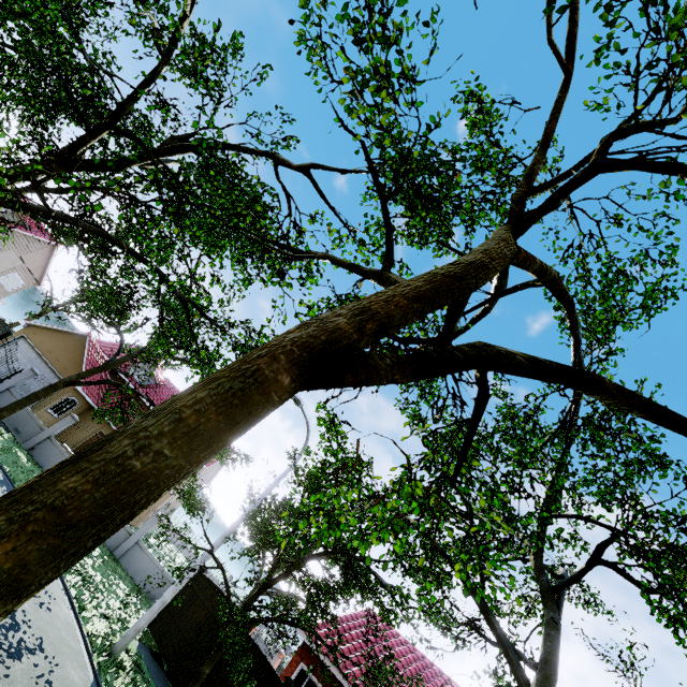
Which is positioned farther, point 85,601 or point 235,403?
point 85,601

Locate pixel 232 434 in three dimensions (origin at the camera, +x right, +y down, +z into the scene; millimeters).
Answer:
(-685, 560, 2119)

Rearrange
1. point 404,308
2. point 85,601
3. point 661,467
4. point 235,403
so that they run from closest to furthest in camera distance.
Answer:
point 235,403 → point 404,308 → point 661,467 → point 85,601

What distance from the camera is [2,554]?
1515mm

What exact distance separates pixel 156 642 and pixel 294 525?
40.7 ft

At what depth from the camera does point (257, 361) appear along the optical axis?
2283 millimetres

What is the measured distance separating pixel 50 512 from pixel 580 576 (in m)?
11.8

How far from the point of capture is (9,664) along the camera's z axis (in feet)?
21.0

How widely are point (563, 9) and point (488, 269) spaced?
343cm

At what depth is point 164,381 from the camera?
115ft

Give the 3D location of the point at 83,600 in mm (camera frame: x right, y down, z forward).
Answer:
(-8046, 7946, 10617)

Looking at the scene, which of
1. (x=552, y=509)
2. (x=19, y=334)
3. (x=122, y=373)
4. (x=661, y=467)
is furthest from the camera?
(x=19, y=334)

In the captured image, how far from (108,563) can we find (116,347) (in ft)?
74.0

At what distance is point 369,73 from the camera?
4754mm

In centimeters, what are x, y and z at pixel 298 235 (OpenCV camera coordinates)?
(-133, -322, 1026)

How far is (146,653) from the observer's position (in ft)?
38.8

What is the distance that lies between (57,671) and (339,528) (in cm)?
784

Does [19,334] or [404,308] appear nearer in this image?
[404,308]

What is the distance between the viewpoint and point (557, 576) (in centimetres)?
1030

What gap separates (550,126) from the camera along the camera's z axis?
6469 millimetres

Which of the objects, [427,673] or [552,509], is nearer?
[552,509]

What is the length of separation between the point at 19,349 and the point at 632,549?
111 ft

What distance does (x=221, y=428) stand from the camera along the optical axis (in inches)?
81.3
